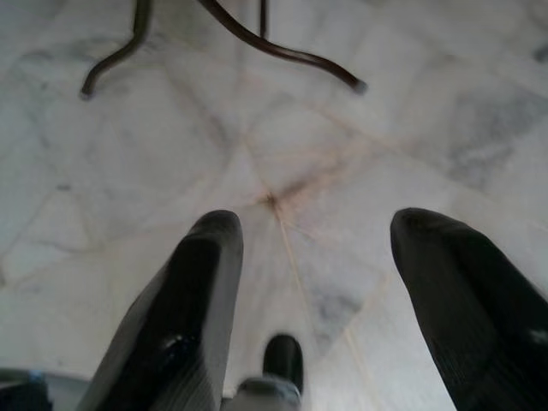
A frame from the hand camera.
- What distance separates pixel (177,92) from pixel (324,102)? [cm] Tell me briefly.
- Just about 34.8 cm.
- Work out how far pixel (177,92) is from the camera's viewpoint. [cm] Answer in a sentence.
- It's 82.2 cm away.
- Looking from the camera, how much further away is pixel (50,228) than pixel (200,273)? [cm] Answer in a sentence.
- Pixel (50,228) is farther by 70.8 cm.
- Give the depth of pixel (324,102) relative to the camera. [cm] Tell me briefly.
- Looks like 76.4 cm.
